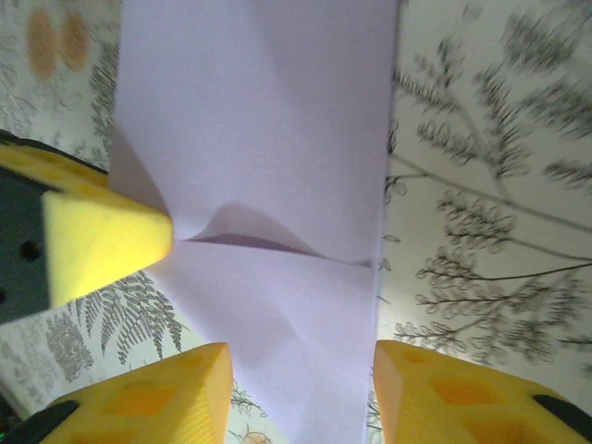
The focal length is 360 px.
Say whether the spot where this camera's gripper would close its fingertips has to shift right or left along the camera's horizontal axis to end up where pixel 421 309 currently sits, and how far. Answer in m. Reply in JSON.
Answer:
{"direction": "right", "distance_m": 0.034}

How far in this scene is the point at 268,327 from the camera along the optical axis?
13.5 cm

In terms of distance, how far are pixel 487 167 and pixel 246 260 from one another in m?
0.084

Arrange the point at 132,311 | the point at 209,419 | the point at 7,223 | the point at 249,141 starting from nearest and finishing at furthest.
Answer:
1. the point at 209,419
2. the point at 7,223
3. the point at 249,141
4. the point at 132,311

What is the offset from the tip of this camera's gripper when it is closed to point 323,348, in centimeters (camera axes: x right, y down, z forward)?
(0.7, 0.8, 3.2)

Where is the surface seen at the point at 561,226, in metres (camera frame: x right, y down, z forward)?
(0.060, 0.001, 0.082)

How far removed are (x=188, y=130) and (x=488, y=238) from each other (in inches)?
4.45

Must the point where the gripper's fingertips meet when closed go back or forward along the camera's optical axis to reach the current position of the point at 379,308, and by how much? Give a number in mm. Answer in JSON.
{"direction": "forward", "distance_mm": 18}

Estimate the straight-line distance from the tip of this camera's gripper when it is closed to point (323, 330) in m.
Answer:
0.032

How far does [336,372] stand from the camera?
0.125 meters

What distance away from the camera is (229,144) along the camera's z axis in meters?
0.139

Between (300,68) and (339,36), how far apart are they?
16 millimetres

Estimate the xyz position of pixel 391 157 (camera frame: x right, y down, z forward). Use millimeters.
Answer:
(26, -18, 102)

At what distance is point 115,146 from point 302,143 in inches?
3.10

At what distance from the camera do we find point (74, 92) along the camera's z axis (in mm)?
200

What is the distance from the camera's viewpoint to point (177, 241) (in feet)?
0.450

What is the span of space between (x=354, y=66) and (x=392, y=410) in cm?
9.0

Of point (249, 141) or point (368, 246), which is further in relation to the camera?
point (249, 141)

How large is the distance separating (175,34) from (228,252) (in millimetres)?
86

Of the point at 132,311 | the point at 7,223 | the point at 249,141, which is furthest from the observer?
the point at 132,311

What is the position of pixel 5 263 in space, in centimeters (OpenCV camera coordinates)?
(-8.3, 1.2, 10.1)

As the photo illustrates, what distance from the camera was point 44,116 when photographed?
22.6 centimetres

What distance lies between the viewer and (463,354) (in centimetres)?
9.9

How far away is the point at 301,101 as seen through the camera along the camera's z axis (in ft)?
0.388

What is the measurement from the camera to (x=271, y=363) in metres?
0.139

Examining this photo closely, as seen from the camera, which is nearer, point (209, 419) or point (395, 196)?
point (209, 419)

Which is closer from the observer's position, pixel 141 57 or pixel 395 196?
pixel 395 196
